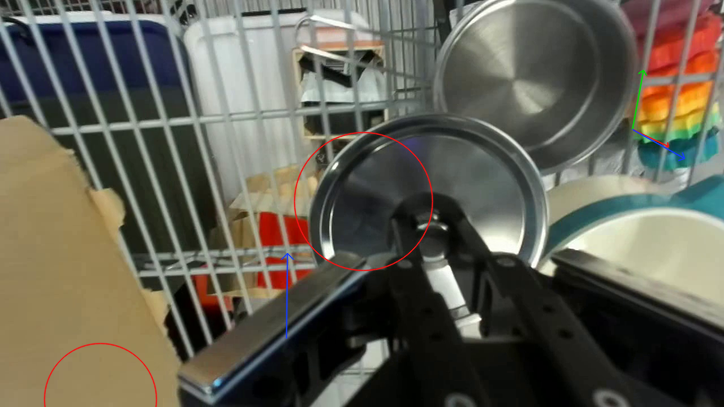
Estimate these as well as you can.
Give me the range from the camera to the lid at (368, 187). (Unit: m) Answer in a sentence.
The distance from the camera to the lid at (368, 187) comes out to 0.202 m.
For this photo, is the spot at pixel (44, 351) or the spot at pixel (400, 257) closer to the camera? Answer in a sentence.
When the spot at pixel (44, 351) and the spot at pixel (400, 257) are compared by distance to the camera, the closer is the spot at pixel (400, 257).
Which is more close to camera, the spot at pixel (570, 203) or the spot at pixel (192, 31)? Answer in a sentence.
Comparing the spot at pixel (570, 203) with the spot at pixel (192, 31), the nearer to the camera is the spot at pixel (570, 203).
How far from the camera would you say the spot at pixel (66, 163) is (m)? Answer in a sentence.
Seen from the camera, the spot at pixel (66, 163) lies at a depth of 0.275 m.
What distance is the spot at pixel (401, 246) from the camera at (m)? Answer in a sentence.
The camera is separated from the spot at pixel (401, 246) by 0.149 m.
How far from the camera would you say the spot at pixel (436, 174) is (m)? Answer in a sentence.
The camera is separated from the spot at pixel (436, 174) by 0.196 m.
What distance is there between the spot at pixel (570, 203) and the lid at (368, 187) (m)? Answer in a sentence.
Going straight from the spot at pixel (570, 203) to the lid at (368, 187) covers 0.121 m.
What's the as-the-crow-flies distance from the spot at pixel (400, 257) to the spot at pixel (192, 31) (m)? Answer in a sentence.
The direct distance between the spot at pixel (400, 257) and the spot at pixel (192, 31) works out to 0.646 m.
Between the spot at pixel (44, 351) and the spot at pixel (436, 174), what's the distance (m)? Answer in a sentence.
The segment joining the spot at pixel (44, 351) and the spot at pixel (436, 174) has a length of 0.260 m.
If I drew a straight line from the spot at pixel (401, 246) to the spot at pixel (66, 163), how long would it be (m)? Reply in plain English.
Straight-line distance, the spot at pixel (401, 246) to the spot at pixel (66, 163): 0.249 m.
